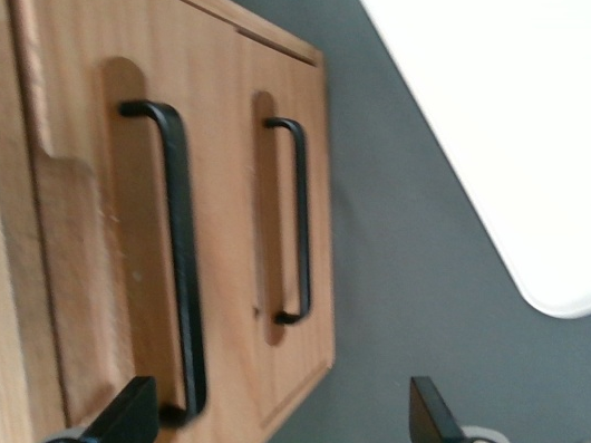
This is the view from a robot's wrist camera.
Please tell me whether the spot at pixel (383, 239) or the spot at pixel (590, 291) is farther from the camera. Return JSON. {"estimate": "spot at pixel (383, 239)"}
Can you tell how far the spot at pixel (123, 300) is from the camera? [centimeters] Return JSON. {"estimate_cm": 21.6}
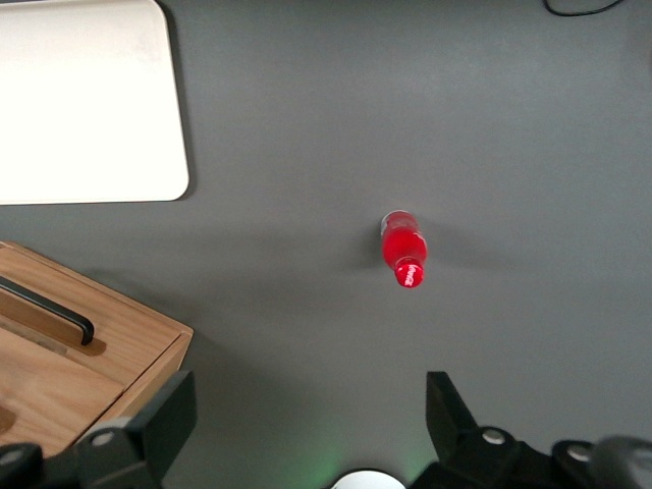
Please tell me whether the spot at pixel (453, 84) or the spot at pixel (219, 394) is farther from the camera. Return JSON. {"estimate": "spot at pixel (219, 394)"}
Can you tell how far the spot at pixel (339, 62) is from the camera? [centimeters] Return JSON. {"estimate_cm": 51.2}
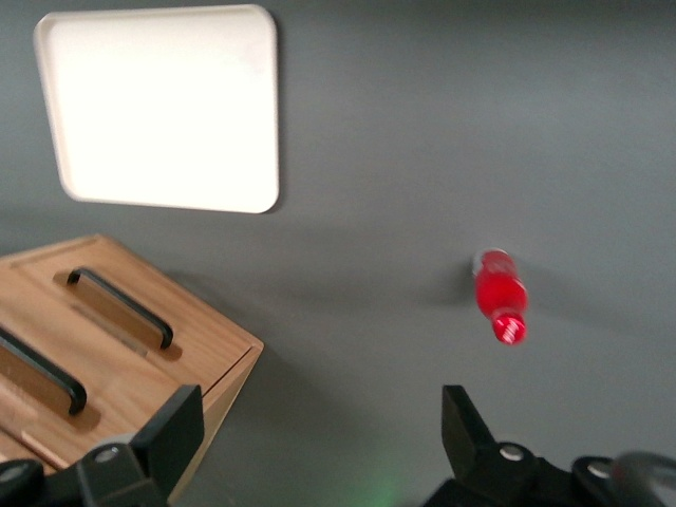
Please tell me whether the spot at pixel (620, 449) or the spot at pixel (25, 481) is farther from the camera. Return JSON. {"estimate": "spot at pixel (620, 449)"}
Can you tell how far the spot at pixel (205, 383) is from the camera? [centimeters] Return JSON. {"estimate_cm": 53.9}
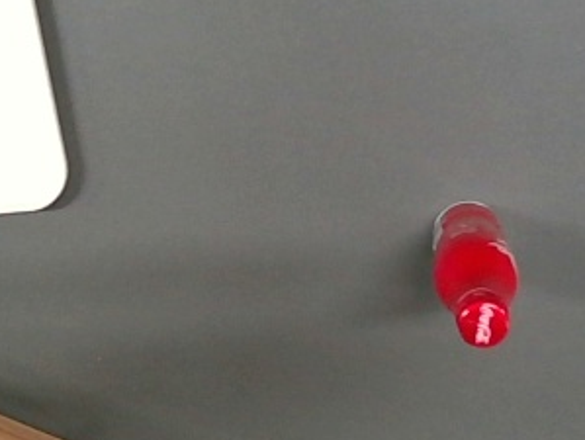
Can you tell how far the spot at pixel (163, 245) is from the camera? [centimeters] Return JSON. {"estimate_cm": 61.4}
